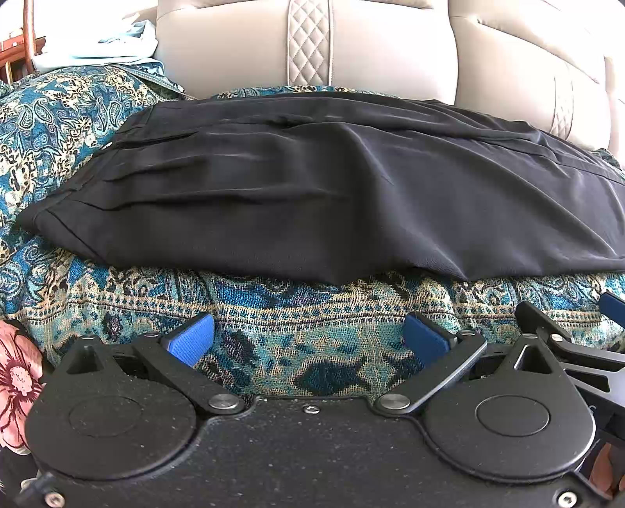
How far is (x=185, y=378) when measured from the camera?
0.219 feet

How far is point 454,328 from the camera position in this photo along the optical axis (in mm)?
144

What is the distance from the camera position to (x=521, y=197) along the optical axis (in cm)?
21.1

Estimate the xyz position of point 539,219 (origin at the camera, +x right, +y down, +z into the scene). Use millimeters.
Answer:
(198, -23, 196)

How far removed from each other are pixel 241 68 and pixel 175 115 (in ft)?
0.824

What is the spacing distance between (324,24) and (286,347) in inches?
22.84

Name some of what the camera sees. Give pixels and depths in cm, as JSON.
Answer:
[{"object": "paisley throw", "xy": [312, 312], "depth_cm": 15.3}]

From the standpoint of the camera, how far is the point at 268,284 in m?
0.161

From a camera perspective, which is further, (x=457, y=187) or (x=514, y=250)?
(x=457, y=187)

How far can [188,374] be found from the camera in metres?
0.069

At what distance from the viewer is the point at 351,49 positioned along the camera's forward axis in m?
0.477

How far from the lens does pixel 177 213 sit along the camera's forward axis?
187mm

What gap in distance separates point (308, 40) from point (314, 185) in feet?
1.461

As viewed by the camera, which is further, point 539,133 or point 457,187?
point 539,133

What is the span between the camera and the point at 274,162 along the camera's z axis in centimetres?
22.5

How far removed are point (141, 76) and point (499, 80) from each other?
777mm

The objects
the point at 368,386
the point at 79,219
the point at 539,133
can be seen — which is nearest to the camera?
the point at 368,386

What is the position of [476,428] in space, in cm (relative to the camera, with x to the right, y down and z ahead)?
(3.4, 3.8, 4.4)
